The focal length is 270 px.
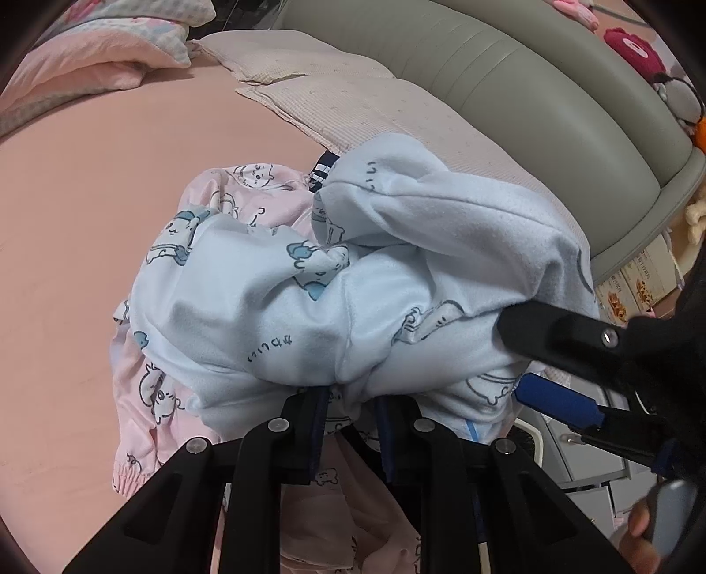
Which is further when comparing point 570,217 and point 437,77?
point 437,77

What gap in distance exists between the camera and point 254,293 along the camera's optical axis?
81 mm

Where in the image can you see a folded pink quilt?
(88, 58)

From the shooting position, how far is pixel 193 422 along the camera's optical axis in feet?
0.436

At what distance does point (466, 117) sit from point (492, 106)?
3.26 inches

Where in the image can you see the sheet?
(88, 221)

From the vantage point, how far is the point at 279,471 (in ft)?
0.209

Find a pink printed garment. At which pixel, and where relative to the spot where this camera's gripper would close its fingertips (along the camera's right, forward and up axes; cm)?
[146, 384], offset (-12.3, -0.3, -1.4)

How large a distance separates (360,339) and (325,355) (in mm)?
12

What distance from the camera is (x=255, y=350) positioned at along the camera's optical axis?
84mm

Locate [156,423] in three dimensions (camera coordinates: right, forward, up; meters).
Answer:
(-0.116, 0.124, -0.072)

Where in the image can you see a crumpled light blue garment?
(309, 309)

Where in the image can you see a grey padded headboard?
[530,75]

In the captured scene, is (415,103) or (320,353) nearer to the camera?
(320,353)

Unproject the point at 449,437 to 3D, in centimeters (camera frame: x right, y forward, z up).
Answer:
(2.9, 6.9, -3.9)

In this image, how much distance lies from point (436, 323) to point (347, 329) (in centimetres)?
2.9

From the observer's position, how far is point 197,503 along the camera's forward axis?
4.7 cm

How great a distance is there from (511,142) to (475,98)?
15.4 centimetres

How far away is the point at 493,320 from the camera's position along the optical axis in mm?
80

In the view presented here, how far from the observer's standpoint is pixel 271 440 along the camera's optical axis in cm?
6.9

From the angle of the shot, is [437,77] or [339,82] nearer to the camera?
[339,82]

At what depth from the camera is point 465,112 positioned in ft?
1.772
